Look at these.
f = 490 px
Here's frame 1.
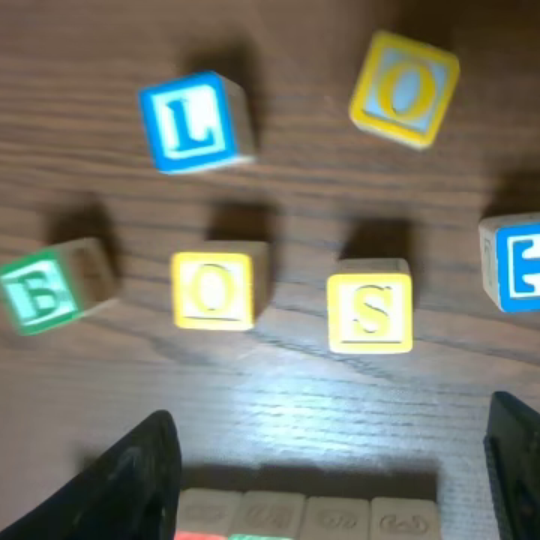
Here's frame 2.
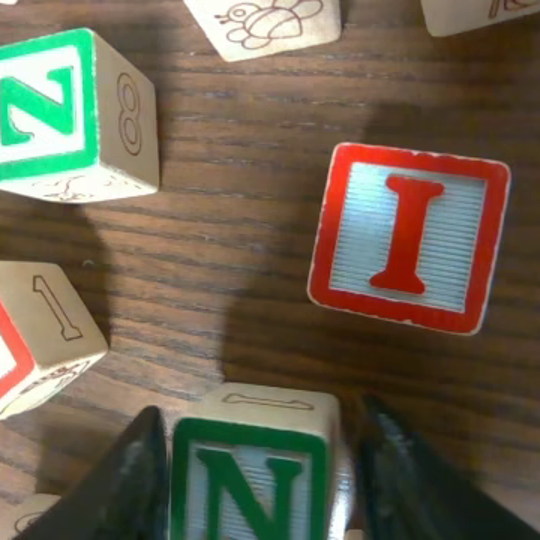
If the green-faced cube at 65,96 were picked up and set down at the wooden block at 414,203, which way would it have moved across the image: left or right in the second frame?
right

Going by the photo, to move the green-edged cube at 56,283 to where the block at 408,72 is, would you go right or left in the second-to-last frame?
right

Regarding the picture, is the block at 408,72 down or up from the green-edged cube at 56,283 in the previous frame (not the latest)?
up

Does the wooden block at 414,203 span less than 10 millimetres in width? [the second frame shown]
no

